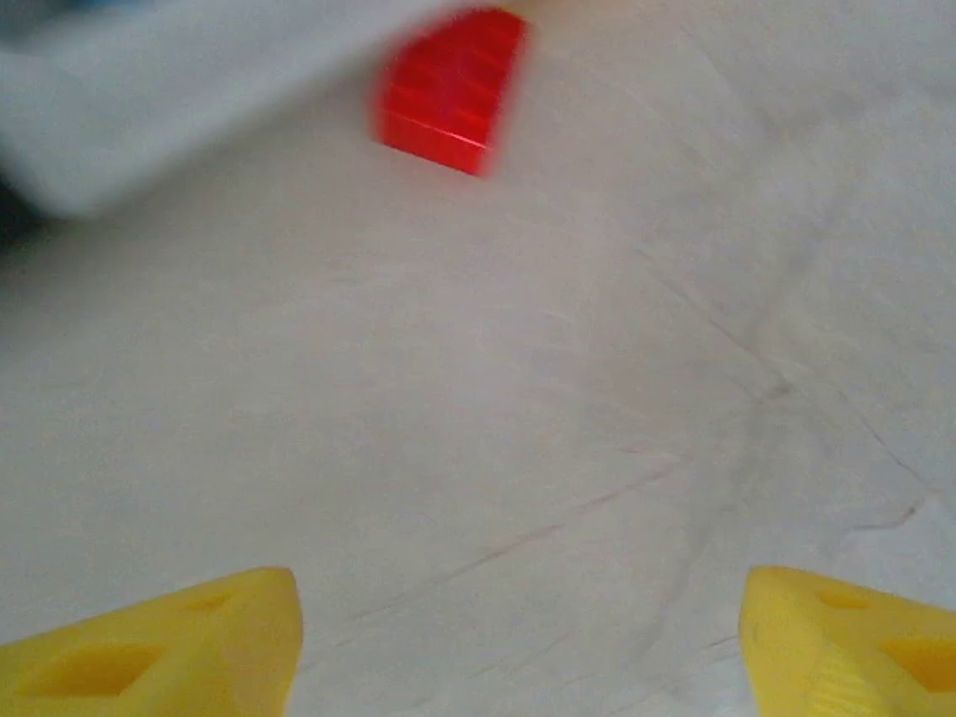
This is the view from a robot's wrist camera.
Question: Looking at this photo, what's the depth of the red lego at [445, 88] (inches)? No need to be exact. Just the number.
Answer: 6

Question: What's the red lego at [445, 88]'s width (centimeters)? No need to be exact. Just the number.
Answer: 3

